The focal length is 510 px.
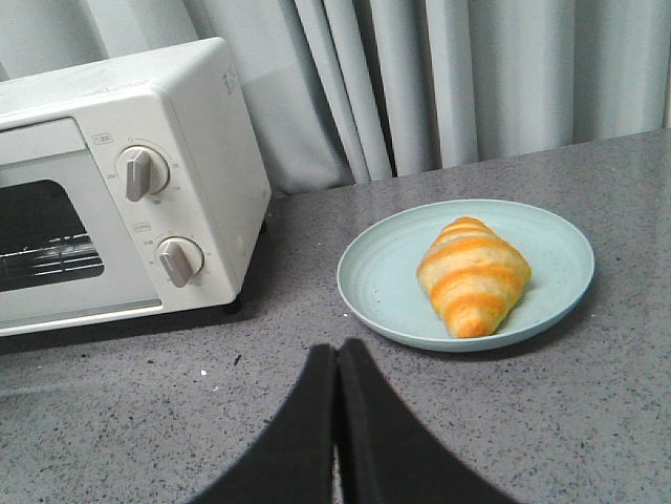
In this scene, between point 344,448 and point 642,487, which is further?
point 642,487

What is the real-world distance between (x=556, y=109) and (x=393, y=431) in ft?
2.078

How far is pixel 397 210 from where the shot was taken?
56.7cm

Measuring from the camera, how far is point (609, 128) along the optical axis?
647mm

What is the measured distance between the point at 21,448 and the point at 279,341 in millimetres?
194

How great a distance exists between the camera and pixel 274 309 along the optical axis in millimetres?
453

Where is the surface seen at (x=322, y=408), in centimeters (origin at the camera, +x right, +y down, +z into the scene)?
(-0.3, 2.7, 8.4)

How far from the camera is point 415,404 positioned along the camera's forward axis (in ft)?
1.090

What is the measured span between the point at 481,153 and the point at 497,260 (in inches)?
13.36

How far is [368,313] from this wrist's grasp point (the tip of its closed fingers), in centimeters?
29.5

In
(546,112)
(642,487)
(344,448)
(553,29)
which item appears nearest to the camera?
(344,448)

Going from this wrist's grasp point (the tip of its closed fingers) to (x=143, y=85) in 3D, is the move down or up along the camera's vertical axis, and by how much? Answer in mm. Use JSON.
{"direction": "up", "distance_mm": 138}

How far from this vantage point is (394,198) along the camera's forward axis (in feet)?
1.939

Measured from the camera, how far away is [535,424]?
0.302 metres

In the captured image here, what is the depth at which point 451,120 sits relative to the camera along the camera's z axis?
0.622 metres

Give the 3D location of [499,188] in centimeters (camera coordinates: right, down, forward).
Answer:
(17.5, -5.7, 56.3)

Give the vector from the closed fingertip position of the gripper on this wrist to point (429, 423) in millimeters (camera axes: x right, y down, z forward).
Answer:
(55, 81, 200)

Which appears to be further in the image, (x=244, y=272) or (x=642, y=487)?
(x=244, y=272)

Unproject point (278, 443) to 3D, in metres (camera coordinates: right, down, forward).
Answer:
(-0.009, 0.029, 0.075)

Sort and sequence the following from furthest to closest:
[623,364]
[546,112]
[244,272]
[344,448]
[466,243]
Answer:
[546,112] > [244,272] > [466,243] > [623,364] > [344,448]

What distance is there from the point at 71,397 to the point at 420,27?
51.4 centimetres

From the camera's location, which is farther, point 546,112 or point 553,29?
point 546,112

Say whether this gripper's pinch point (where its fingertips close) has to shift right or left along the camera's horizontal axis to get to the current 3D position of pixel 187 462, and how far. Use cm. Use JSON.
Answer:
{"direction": "left", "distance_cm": 9.7}

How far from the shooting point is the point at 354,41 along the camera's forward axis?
57.7cm

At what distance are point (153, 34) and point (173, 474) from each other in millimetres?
451

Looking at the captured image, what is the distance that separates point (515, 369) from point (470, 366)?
29 mm

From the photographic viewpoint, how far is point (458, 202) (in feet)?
1.643
